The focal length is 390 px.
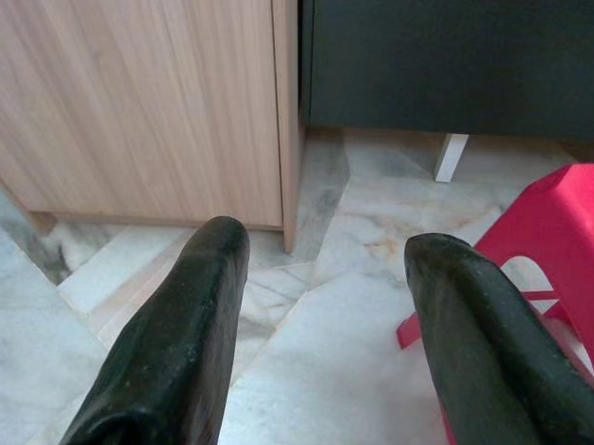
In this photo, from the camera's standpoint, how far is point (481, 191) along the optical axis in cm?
97.7

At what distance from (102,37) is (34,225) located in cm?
52.6

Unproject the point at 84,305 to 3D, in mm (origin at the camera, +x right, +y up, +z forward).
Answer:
(-418, -165, 756)

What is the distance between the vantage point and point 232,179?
0.68m

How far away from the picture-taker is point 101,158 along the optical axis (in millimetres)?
674

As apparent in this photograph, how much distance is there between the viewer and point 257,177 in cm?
67.5

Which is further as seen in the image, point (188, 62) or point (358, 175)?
point (358, 175)

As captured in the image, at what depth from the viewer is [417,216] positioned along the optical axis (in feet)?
3.01

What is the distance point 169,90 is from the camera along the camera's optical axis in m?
0.56

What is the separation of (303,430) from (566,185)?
1.676ft

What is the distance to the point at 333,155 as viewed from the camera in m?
1.07

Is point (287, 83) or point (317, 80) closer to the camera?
point (287, 83)

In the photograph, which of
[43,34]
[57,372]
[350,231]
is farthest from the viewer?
[350,231]

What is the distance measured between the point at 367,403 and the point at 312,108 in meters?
0.55

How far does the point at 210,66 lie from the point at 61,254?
57.8 centimetres

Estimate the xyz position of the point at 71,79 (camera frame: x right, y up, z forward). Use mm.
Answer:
(-327, 207, 555)

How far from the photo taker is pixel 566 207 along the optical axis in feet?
1.10

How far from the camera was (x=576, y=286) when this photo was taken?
316 mm

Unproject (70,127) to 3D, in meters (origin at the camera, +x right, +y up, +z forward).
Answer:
(-0.370, 0.155, 0.625)

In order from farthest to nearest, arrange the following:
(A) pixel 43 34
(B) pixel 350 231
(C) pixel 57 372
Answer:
(B) pixel 350 231
(C) pixel 57 372
(A) pixel 43 34

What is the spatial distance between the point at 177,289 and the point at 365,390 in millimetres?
664

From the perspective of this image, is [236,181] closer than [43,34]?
No

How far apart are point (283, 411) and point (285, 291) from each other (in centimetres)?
22.7
